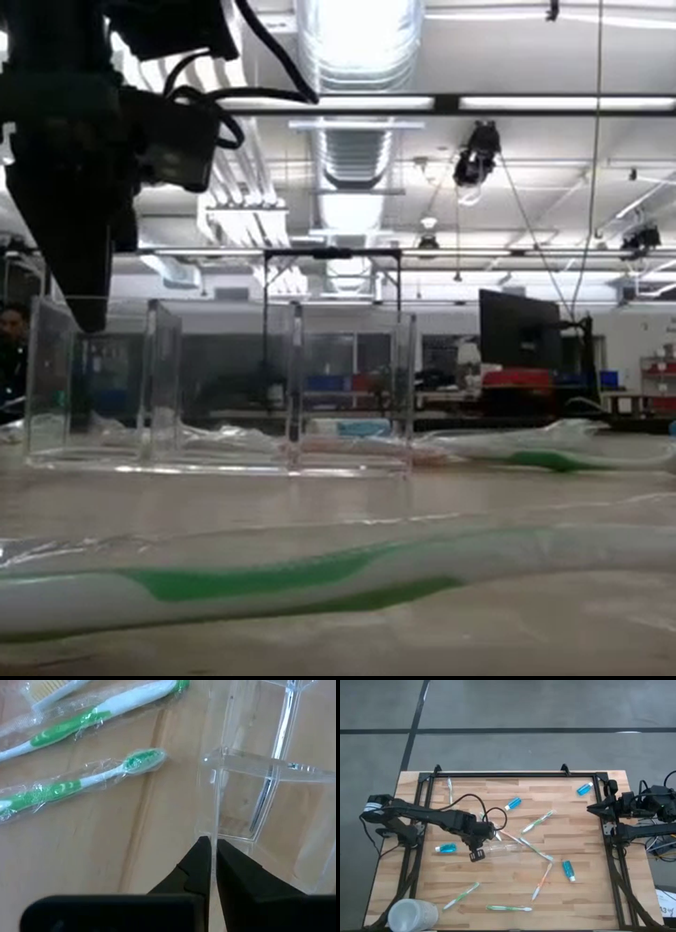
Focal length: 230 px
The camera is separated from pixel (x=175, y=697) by 0.165 m.
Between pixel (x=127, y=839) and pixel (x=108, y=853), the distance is 0.019 m.
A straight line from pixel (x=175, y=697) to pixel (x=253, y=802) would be 0.100 m long.
